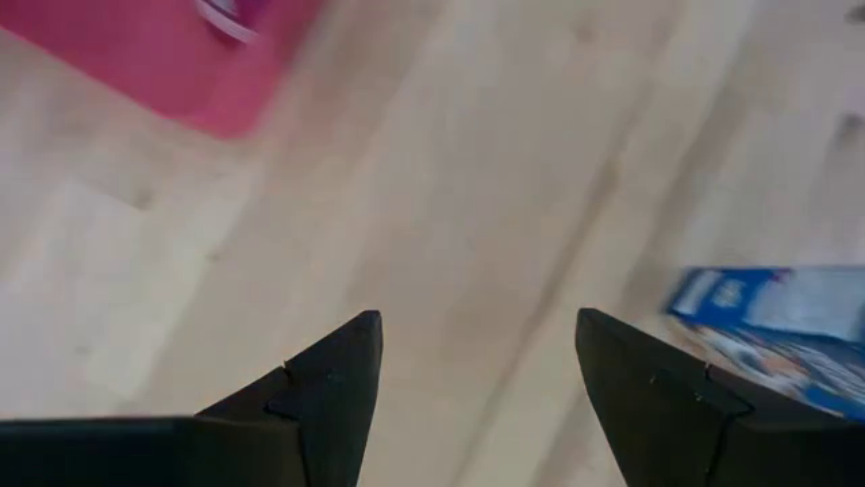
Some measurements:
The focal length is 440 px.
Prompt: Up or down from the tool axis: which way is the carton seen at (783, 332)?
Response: Down

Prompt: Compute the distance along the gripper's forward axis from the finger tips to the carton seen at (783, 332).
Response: Around 8.3 cm

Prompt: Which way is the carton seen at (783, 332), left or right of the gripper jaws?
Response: Right

